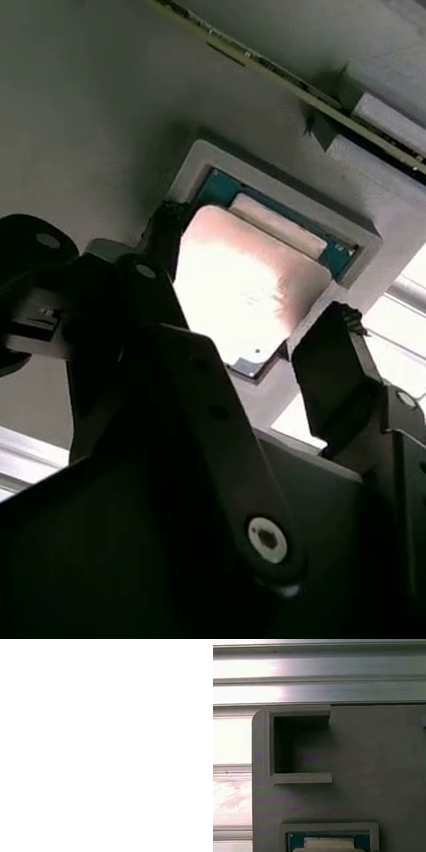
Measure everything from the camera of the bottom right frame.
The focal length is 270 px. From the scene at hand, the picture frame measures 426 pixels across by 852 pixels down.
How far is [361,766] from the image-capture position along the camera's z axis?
0.171 meters

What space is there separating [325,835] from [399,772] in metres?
0.061

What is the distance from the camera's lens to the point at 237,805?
172 mm

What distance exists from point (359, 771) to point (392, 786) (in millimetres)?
23

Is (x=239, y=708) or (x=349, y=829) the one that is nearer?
(x=349, y=829)

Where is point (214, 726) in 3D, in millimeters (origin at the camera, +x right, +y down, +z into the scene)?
(-70, -13, 178)

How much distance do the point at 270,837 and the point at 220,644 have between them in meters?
0.132

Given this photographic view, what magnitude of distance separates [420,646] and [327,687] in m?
0.069

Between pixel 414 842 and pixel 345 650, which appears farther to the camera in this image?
pixel 345 650

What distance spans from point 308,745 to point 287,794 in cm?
3.4

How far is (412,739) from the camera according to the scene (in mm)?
173

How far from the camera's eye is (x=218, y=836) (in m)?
0.171

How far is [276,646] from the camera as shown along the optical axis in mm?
185

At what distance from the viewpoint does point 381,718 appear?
0.175 m

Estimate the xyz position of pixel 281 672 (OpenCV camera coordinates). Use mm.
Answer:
(-25, -49, 184)

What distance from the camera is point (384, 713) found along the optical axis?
176 millimetres

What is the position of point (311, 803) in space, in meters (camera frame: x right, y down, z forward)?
(-0.005, 0.036, 0.167)

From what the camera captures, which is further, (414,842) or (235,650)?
(235,650)

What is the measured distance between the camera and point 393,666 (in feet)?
0.610

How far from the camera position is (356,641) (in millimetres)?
187
